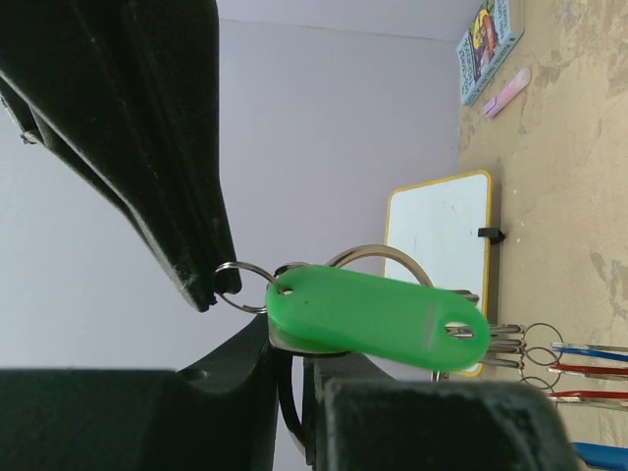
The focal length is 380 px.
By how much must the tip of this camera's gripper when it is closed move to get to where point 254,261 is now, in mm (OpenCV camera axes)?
(-114, 18, 580)

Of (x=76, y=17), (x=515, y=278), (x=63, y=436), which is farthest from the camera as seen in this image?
(x=515, y=278)

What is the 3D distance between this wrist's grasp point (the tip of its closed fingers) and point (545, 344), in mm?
390

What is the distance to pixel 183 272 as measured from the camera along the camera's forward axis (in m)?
0.088

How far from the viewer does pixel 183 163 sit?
8.7 centimetres

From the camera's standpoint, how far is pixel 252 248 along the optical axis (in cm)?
73.4

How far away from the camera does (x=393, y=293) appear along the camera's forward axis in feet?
0.289

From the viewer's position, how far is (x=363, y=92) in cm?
82.8

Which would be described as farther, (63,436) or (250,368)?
(250,368)

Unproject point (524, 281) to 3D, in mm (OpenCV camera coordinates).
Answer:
(260, 53, 480)

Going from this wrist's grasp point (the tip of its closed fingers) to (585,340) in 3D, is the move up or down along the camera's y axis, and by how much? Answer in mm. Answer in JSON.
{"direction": "down", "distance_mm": 71}

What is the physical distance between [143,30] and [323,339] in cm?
7.9

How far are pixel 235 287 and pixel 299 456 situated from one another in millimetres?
661

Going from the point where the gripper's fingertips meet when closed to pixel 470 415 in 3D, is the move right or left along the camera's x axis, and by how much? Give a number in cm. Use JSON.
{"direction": "right", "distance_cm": 2.1}

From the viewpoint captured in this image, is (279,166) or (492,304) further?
(279,166)

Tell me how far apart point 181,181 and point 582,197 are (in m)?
0.423

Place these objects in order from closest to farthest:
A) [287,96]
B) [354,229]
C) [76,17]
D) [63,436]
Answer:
[63,436] < [76,17] < [354,229] < [287,96]

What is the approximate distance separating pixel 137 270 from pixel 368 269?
1.450ft

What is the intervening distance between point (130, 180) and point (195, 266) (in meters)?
0.024

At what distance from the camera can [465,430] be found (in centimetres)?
3.1

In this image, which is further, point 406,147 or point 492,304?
point 406,147

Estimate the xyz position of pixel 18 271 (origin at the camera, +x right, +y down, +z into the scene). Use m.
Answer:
(-0.578, 0.062, 0.725)

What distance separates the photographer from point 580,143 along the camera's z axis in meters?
0.396

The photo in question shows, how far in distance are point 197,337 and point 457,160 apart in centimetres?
62.1

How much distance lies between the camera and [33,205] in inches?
29.78

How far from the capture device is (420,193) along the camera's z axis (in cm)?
66.6

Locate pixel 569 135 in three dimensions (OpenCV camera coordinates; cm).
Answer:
(27.6, -11.3, 41.5)
